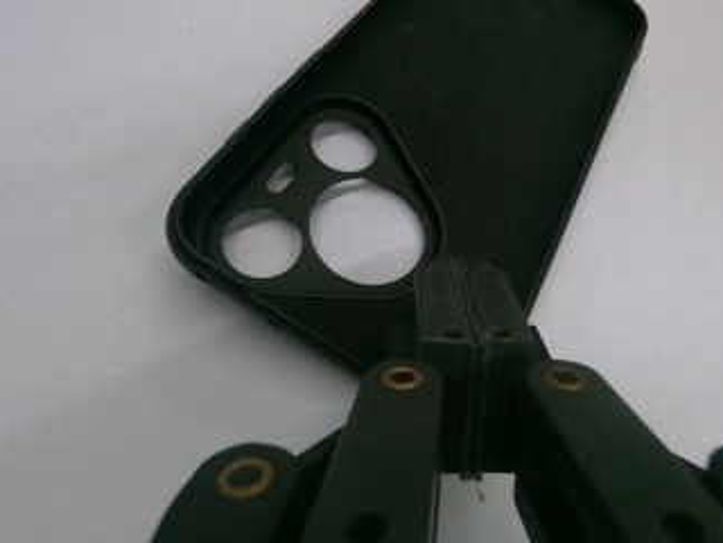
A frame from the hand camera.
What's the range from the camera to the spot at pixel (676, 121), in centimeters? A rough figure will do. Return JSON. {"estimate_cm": 16}
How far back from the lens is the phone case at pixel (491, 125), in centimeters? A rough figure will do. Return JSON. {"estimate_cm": 14}
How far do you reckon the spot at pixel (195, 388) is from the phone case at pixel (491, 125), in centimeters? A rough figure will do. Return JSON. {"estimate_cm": 10}
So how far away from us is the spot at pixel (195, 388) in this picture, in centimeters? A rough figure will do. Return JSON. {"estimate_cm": 10}
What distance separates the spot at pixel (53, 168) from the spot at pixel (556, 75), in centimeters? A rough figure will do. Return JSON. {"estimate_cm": 15}
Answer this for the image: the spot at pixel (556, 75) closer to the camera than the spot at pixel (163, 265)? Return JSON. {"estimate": false}
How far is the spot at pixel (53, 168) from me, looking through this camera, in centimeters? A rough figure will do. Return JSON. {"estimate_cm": 12}
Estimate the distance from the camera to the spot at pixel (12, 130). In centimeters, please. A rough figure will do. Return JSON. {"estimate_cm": 13}
